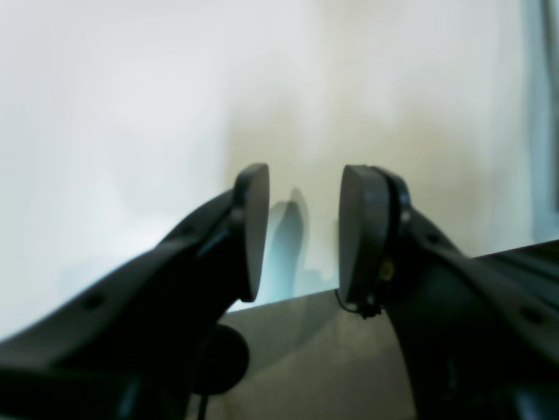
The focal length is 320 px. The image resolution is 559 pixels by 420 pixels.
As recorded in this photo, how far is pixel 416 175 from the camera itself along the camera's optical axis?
16.9 cm

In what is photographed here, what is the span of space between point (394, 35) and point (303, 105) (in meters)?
0.063

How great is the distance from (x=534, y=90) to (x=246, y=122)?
0.551 ft

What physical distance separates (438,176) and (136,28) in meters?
0.168

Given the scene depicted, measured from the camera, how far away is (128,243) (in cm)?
16.5

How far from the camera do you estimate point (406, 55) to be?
0.165 metres

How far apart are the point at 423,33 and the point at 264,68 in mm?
89

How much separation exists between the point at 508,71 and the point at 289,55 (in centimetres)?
12.7

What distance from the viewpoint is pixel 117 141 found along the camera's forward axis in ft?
0.518

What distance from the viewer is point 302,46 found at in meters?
0.160

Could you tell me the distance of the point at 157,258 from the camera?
7.5cm

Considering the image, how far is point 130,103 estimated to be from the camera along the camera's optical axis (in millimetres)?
156

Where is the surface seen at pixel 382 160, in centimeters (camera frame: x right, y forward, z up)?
(5.7, 16.8, 2.7)

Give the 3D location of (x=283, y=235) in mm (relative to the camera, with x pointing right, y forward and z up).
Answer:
(3, 170, -14)

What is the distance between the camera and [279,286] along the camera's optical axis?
173 mm

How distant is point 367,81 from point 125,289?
0.496ft

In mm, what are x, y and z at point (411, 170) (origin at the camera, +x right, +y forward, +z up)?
(74, 169, 22)

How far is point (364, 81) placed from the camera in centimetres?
16.5
